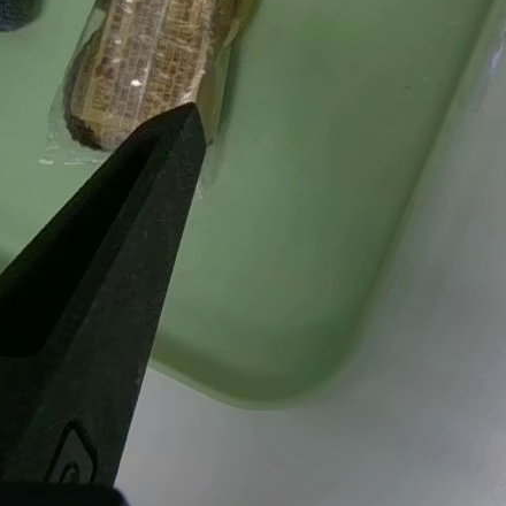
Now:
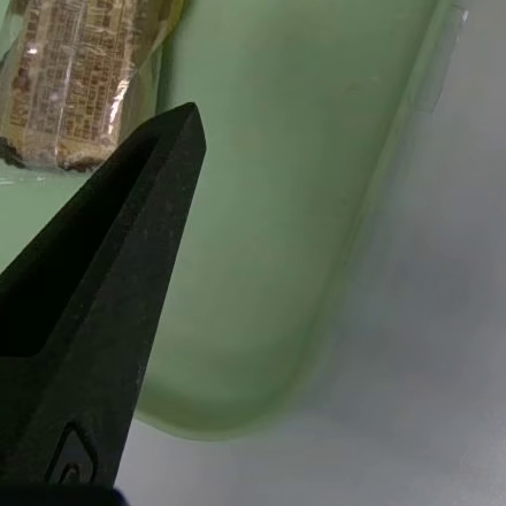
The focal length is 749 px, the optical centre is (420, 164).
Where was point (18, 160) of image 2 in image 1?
[96, 142]
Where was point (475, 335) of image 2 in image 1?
out of view
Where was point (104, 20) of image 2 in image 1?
[184, 15]
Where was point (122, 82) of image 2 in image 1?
[198, 72]
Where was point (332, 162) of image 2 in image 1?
[384, 154]
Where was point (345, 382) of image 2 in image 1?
[388, 358]
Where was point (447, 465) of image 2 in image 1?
[482, 437]
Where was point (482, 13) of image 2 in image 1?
out of view
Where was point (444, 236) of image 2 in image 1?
[485, 225]
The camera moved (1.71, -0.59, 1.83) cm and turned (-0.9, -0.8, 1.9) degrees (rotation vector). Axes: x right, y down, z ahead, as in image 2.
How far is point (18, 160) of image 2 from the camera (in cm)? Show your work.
Same point in image 1: (96, 142)
Lens distortion: small
With the camera's turn undone = (96, 142) rotated by (0.9, 0.8, -1.9) degrees = (107, 141)
Parallax in x = 107 - 18 = 89 px
Pixels from centre = 107 - 420 = -313 px
Depth = (focal length * move right - pixels from centre * move ahead) / parallax = (749 * 1.71 - (-313) * 1.83) / 89 = (1280.79 - (-572.79)) / 89 = 1853.58 / 89 = 20.8 cm
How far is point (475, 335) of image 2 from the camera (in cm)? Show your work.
Same point in image 1: out of view, so can't triangulate
Estimated depth ≈ 20.9 cm
